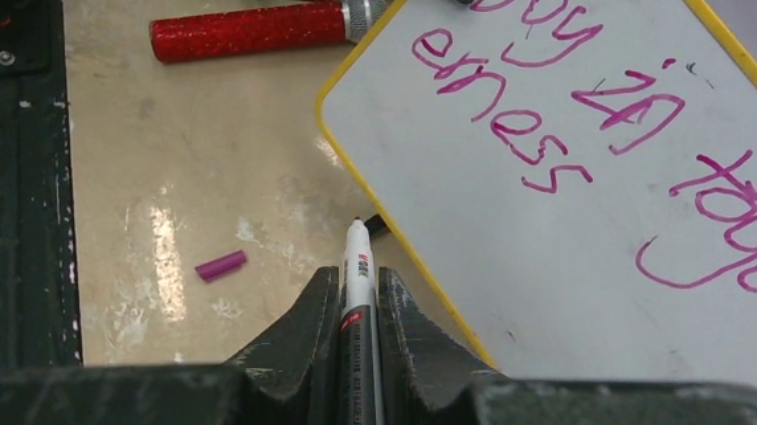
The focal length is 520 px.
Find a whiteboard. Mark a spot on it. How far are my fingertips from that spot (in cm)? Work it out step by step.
Where the fingertips would meet: pixel (360, 280), depth ≈ 14.9 cm
Whiteboard: pixel (561, 142), depth ≈ 26.9 cm
Forward = object depth - fingertip depth = 26.9 - 14.9 = 12.0 cm
Right of the fingertips ≈ 10.3 cm
Down from the fingertips ≈ -5.7 cm
Total distance = sqrt(forward^2 + right^2 + down^2) = sqrt(12.0^2 + 10.3^2 + (-5.7)^2) = 16.8 cm
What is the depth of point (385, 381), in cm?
7.3
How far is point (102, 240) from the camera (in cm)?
43.9
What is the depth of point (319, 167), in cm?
48.3
